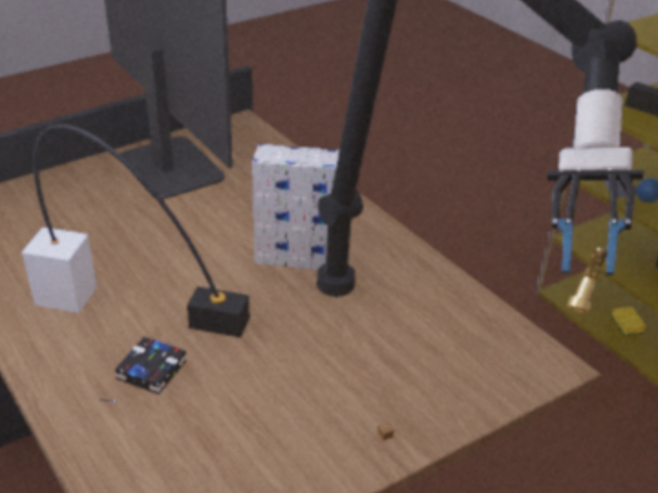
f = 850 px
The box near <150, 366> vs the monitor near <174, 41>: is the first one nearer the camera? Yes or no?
yes
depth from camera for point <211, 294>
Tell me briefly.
The depth is 1.42 metres.
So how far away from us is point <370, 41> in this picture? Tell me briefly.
Roughly 1.21 metres.
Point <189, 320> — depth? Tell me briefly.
1.42 metres, roughly.
